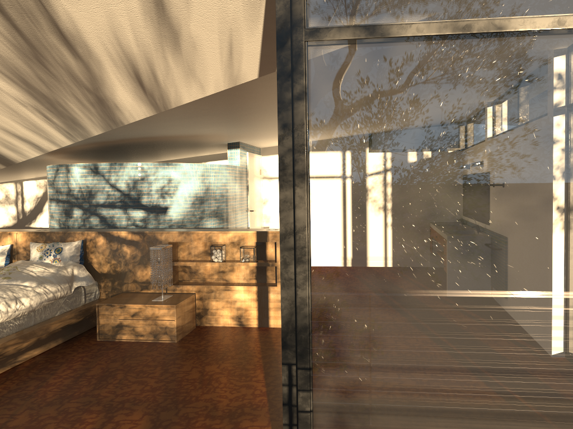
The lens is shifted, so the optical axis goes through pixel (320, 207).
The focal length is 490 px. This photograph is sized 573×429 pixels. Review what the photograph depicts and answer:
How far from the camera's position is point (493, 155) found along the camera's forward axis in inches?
73.3

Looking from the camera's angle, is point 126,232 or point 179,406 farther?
point 126,232

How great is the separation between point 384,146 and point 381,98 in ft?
0.61

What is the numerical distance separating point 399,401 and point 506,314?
0.54 meters

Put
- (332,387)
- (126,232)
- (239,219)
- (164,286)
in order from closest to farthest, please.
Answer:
(332,387) < (164,286) < (126,232) < (239,219)

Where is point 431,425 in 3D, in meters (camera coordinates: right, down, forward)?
(0.43, 0.86, 1.94)

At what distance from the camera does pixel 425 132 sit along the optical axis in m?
1.89

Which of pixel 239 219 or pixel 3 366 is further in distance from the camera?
pixel 239 219

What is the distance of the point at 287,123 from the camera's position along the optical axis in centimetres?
200

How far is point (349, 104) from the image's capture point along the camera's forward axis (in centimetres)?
192

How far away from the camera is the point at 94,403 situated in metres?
3.27

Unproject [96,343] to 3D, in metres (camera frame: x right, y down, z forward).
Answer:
(-2.06, 1.25, 4.54)

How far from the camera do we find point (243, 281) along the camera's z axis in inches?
206

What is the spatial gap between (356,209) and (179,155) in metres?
7.01

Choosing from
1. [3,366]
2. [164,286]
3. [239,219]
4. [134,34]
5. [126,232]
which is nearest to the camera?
[134,34]

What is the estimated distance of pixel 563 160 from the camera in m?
1.83

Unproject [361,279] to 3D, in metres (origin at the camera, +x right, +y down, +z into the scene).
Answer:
(0.16, 0.28, 1.94)

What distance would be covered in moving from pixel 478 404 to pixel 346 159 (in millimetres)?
1077

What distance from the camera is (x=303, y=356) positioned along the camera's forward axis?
198 centimetres

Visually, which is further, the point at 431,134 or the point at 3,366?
the point at 3,366

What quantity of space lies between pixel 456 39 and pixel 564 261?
3.04 ft

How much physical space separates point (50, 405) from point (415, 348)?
8.59 feet

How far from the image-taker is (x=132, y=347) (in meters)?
4.41
